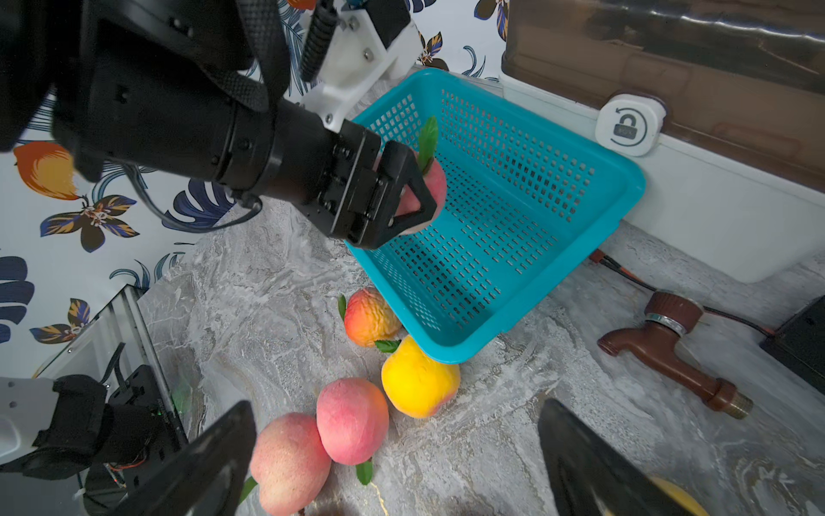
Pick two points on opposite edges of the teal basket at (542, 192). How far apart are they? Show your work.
True span ≈ 26.1 cm
Edges: (372, 281), (544, 119)
Span in pixels = √((544 - 372)² + (281 - 119)²) = 236 px
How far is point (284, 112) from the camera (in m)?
0.169
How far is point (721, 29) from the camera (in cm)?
19.5
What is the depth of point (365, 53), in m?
0.188
